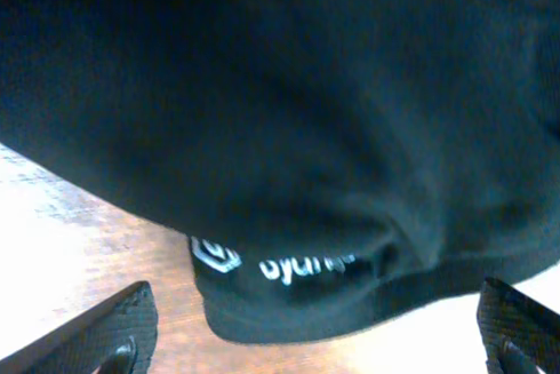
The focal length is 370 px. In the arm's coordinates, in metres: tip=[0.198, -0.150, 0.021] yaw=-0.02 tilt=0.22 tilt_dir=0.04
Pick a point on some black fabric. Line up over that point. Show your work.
Black fabric: pixel (340, 117)
Spot straight below the gripper: (304, 259)
Gap right in the image ≈ 0.012 m
Gap up in the image ≈ 0.039 m
Image right, in the arm's axes = (cos(yaw), sin(yaw)) = (cos(-0.02), sin(-0.02)) = (1.000, -0.020)
Image up, in the arm's axes = (-sin(yaw), cos(yaw)) = (0.020, 1.000)
Move = gap right · image right + gap up · image up = 0.012 · (1.000, -0.020) + 0.039 · (0.020, 1.000) = (0.013, 0.039) m
Target = tip + move = (0.198, -0.150) + (0.013, 0.039) = (0.211, -0.111) m
Distance to move = √(0.013² + 0.039²) = 0.041 m
Lined up before the move (within 0.02 m)? 0.041 ≥ 0.02, so no
